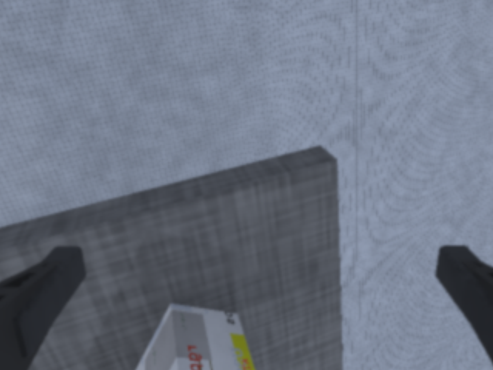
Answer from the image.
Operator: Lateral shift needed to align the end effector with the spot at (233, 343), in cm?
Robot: 1.6 cm to the left
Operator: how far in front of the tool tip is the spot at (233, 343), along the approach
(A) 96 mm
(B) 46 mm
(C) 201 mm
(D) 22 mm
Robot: (A) 96 mm
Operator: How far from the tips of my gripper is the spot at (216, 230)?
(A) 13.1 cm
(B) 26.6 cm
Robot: (A) 13.1 cm
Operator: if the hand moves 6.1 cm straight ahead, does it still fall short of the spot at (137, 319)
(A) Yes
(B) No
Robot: (A) Yes
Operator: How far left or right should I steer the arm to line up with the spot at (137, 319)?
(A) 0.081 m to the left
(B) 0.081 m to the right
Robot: (A) 0.081 m to the left
